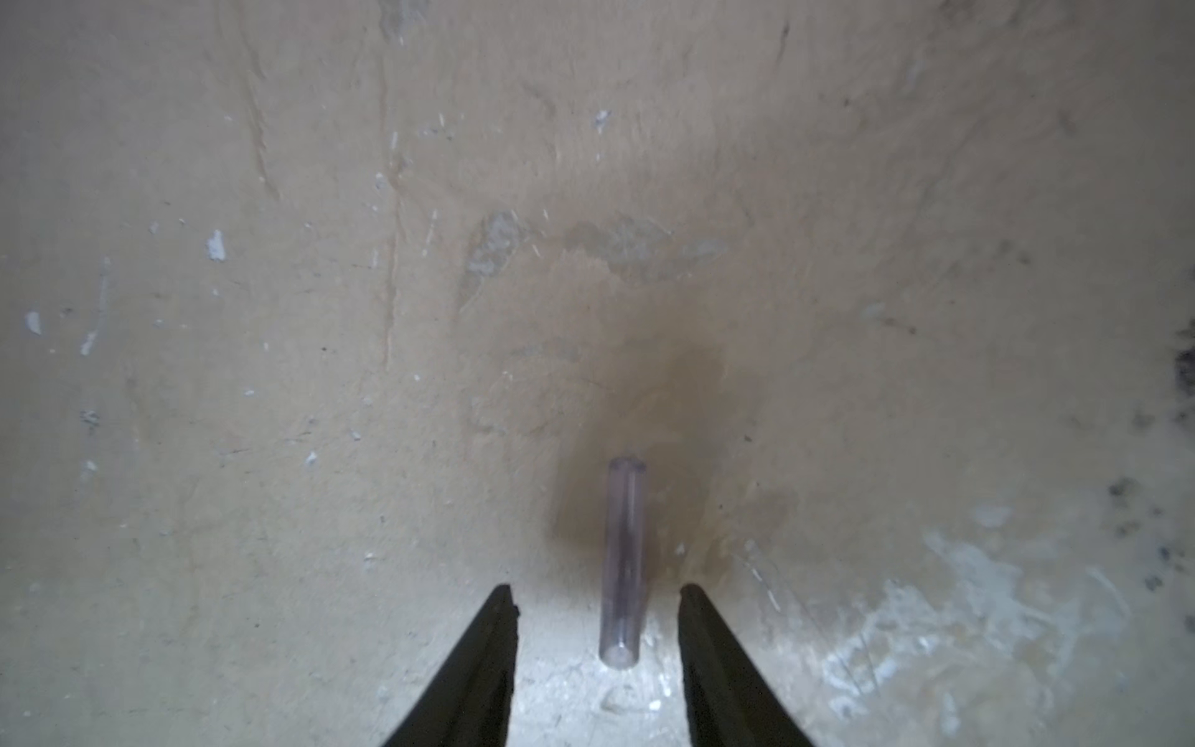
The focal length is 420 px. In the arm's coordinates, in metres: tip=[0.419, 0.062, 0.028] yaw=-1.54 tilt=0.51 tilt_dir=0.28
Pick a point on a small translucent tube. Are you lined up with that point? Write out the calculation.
Small translucent tube: at (628, 470)
Going straight down, the gripper lands at: (605, 578)
Gap right in the picture ≈ 0.006 m
Gap up in the picture ≈ 0.027 m
Picture right, in the arm's axes = (cos(yaw), sin(yaw)) = (cos(-1.54), sin(-1.54)) = (0.031, -1.000)
Picture up, in the arm's axes = (-sin(yaw), cos(yaw)) = (1.000, 0.031)
Move = gap right * picture right + gap up * picture up = 0.006 * (0.031, -1.000) + 0.027 * (1.000, 0.031) = (0.027, -0.005) m
Goal = tip + move = (0.419, 0.062) + (0.027, -0.005) = (0.446, 0.057) m
Distance to move = sqrt(0.027^2 + (-0.005)^2) = 0.027 m
Lined up (within 0.02 m)? 0.027 >= 0.02, so no
